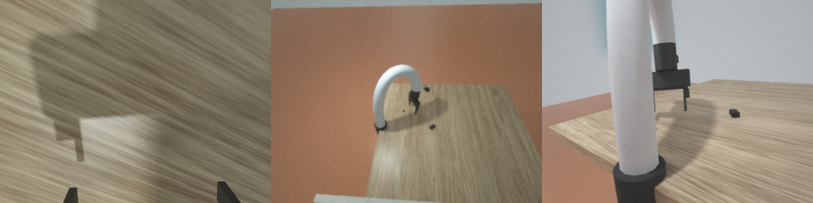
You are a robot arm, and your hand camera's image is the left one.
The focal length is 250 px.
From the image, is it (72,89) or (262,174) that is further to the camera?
(262,174)

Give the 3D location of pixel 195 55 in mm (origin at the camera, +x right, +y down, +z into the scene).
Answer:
(39, -30, 167)

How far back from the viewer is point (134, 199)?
20.7 centimetres

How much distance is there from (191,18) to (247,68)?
53mm

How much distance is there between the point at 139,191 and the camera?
204 mm

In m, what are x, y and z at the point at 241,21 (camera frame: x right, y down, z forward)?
(0.067, -0.051, 0.161)

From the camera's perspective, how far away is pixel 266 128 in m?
0.192

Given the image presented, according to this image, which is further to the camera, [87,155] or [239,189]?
[239,189]

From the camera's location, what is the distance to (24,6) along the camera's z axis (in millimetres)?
148

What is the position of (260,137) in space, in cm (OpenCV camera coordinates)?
(9.6, 2.8, 19.5)

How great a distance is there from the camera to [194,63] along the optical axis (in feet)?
0.554

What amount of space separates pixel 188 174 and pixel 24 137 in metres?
0.126

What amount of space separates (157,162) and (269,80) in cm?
9.9

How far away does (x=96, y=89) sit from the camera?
0.170m

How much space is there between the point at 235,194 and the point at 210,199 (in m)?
0.021

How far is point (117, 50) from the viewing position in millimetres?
161

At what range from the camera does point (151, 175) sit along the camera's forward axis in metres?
0.199

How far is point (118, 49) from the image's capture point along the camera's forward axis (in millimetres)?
161

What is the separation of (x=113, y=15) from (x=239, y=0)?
0.254ft
